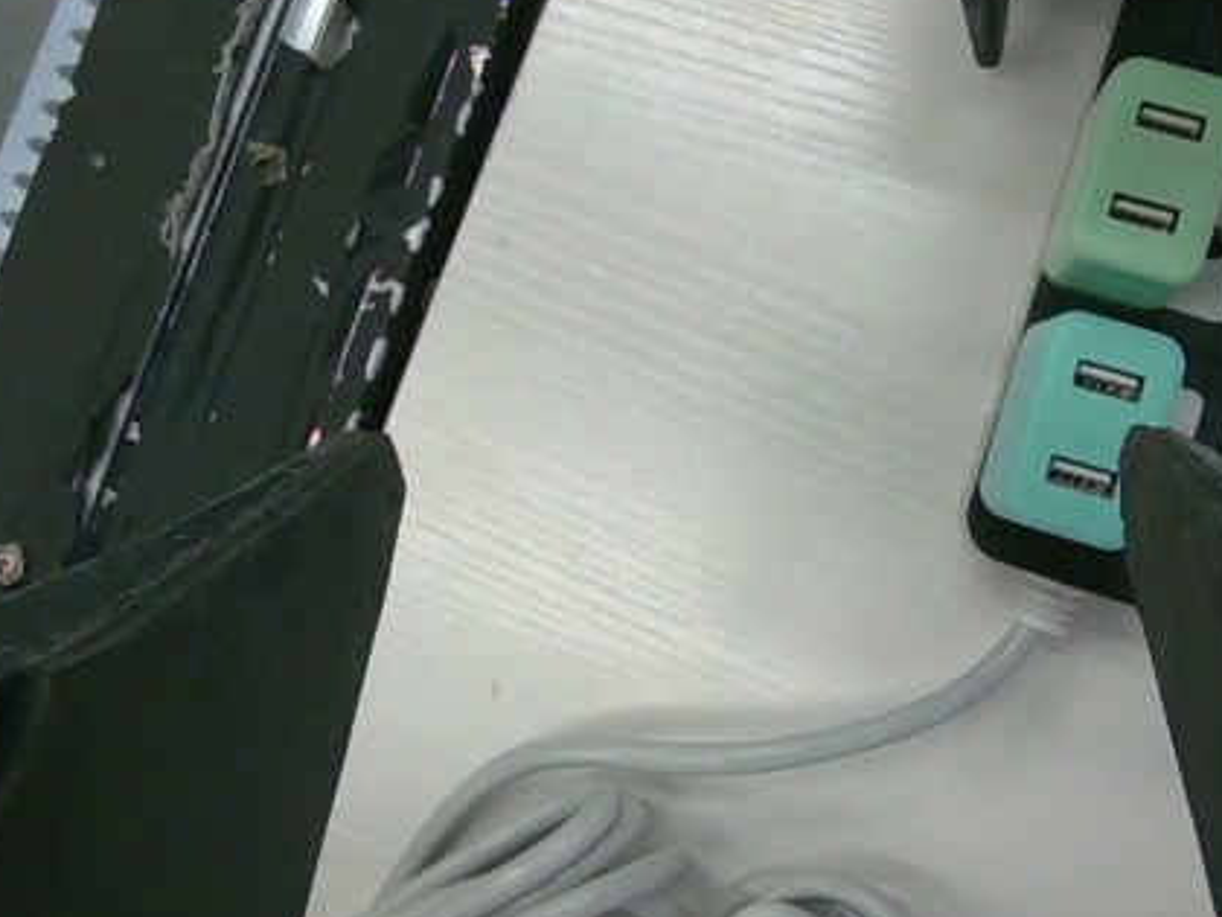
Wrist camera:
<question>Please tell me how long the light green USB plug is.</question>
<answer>4.4 centimetres</answer>
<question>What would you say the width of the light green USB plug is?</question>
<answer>2.7 centimetres</answer>
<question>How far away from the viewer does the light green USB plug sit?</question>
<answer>23.0 centimetres</answer>
